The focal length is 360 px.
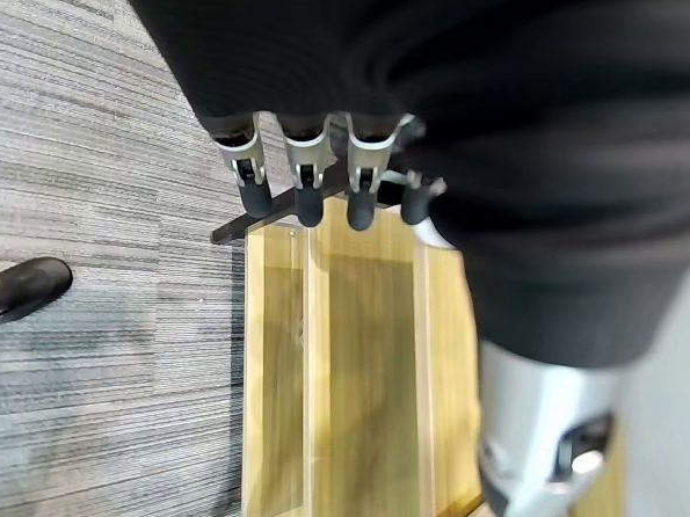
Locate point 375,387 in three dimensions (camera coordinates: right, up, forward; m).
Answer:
(0.042, -0.179, 0.486)

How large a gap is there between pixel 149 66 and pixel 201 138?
5.12 inches

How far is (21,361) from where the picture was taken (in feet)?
1.626

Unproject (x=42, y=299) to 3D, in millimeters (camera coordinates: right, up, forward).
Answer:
(-399, -55, 494)

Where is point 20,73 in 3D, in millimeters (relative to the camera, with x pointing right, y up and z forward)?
(-453, 258, 535)

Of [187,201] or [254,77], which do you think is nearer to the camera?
[254,77]

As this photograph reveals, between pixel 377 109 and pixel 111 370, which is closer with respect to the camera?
pixel 377 109

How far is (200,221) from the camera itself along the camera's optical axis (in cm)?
65.5

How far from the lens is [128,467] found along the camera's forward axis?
21.64 inches

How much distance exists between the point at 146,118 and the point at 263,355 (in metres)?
0.433

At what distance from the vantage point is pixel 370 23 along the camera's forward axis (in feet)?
0.175

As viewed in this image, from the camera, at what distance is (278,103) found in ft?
0.253

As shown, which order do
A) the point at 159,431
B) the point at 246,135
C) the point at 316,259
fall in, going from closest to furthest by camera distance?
the point at 246,135
the point at 316,259
the point at 159,431

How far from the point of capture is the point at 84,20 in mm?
588

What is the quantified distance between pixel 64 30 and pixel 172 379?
55.5 cm

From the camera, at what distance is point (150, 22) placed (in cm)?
6.1

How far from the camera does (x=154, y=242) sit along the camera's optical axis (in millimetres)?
607

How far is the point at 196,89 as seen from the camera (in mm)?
76

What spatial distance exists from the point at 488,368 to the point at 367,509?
50.1 cm

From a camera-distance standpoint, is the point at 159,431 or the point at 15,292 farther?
the point at 159,431

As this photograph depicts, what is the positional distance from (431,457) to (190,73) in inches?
13.12

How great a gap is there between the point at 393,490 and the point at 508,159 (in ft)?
1.796

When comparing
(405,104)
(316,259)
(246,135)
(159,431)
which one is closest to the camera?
(405,104)
